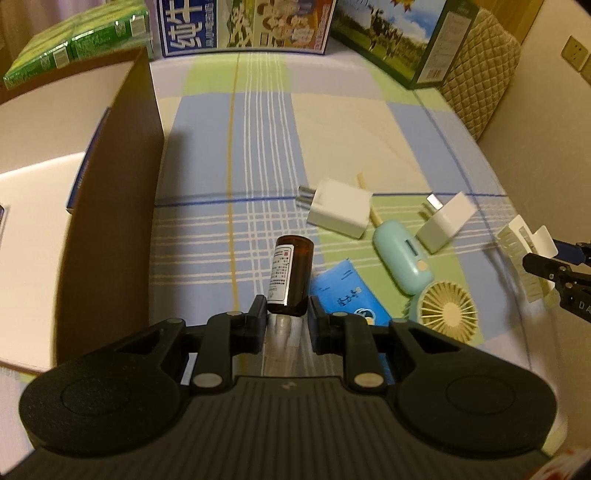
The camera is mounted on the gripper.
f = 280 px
Seen from the camera, the blue tube @ (347, 298) lies further off than the brown bottle @ (291, 274) by about 2.5 in.
From the look of it, the brown box @ (110, 206) is 5.3 in from the camera.
From the camera's viewpoint, the farther of the mint fan @ (445, 312) and the checked cloth @ (258, 122) is the checked cloth.
The distance from the camera to pixel (65, 174) is 9.2 in.
